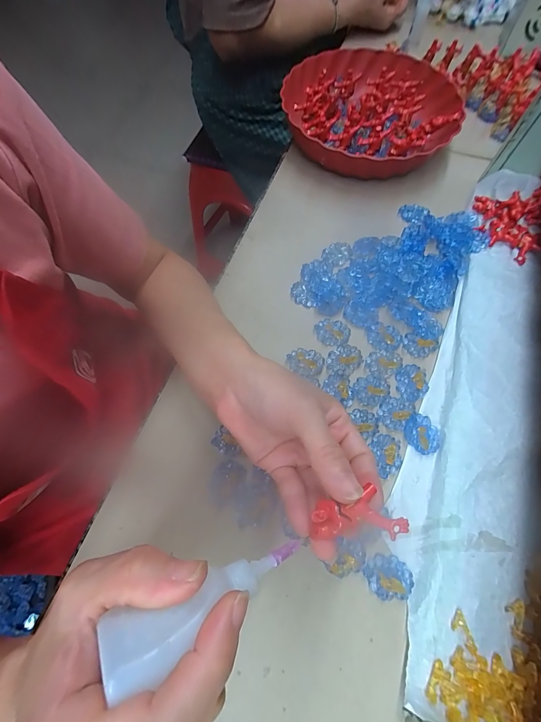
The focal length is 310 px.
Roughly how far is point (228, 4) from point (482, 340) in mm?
598

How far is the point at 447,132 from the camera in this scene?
427 millimetres

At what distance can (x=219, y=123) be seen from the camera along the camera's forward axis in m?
0.666

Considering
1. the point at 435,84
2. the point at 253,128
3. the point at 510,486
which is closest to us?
the point at 510,486

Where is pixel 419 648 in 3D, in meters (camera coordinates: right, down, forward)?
(0.110, 0.213, 0.231)

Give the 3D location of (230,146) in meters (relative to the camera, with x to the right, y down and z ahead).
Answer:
(-0.091, -0.485, 0.704)

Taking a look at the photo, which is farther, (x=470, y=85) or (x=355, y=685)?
(x=470, y=85)

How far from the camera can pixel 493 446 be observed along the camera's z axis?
276 millimetres

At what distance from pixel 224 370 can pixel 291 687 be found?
0.787 ft

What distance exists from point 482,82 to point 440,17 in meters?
0.250

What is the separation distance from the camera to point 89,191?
230mm

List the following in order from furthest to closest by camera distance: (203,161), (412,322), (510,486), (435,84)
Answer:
(203,161) → (435,84) → (412,322) → (510,486)

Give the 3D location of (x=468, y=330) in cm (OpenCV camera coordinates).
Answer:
(20.7, -3.2, 32.7)

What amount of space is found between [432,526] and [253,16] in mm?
690

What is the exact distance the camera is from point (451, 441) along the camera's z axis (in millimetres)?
284

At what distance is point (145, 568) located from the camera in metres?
0.127

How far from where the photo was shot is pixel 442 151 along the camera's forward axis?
0.436 metres

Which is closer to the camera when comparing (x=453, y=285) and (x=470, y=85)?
(x=453, y=285)

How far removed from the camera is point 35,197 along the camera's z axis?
188 mm

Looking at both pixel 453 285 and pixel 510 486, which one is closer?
pixel 510 486

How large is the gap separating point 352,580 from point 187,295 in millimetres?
284

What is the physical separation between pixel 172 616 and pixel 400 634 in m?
0.217

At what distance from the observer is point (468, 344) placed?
1.055 ft
